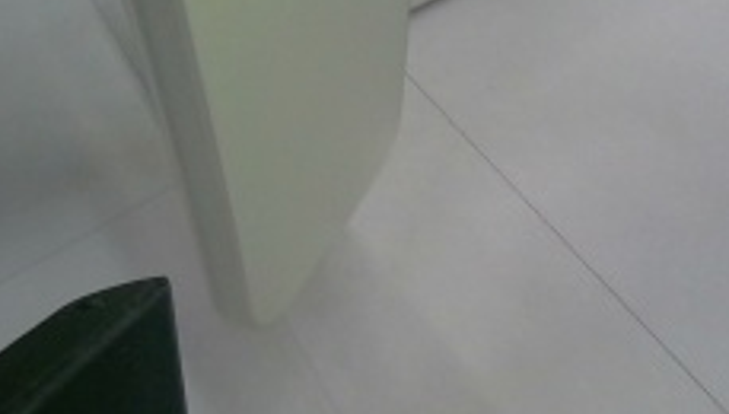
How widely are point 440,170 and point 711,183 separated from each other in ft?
0.314

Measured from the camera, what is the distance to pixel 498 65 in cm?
28.2

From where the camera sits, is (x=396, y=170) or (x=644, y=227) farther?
(x=396, y=170)

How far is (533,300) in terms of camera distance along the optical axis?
8.53 inches

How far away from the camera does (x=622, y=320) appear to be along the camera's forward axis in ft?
0.673

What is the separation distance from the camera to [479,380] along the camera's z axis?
20.6 cm

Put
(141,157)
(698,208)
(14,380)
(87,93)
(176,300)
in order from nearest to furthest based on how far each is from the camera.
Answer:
(14,380) → (698,208) → (176,300) → (141,157) → (87,93)

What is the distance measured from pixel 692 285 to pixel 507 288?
2.31 inches

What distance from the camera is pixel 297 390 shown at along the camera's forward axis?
0.718 feet

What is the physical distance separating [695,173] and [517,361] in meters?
0.094

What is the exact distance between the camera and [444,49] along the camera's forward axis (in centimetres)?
29.4

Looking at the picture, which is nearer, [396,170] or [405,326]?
[405,326]

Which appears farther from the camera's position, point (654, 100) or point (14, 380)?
point (654, 100)

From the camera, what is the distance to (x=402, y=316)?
0.225 metres

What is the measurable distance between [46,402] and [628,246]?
19.3 centimetres

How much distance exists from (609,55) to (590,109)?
30 mm

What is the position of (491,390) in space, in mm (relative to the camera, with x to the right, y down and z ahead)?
(39, 55, 203)

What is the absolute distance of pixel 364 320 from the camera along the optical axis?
0.228 metres

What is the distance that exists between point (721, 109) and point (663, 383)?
0.111 meters

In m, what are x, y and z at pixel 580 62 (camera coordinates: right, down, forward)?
(0.087, -0.058, 0.272)

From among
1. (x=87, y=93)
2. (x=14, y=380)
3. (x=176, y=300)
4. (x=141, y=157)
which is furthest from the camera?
(x=87, y=93)

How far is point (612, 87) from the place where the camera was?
26.1 centimetres

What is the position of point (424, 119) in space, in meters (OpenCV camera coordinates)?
(0.024, -0.034, 0.273)
